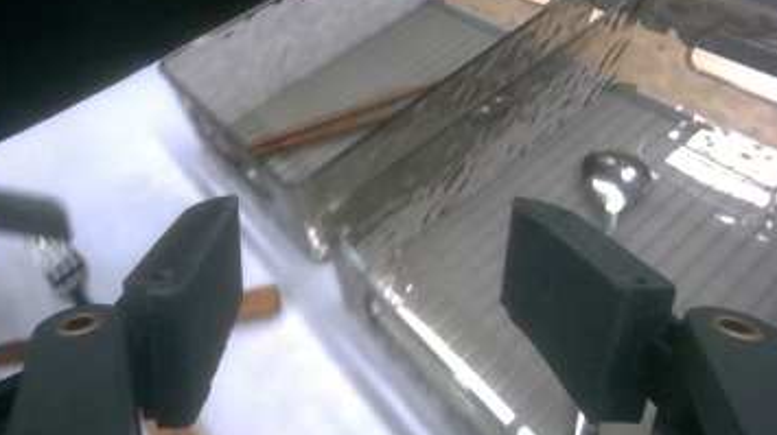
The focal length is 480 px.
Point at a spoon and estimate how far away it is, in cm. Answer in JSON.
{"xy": [618, 173], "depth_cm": 28.7}
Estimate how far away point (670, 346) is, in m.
0.066
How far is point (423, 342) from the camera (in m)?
0.176
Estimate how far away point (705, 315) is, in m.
0.064
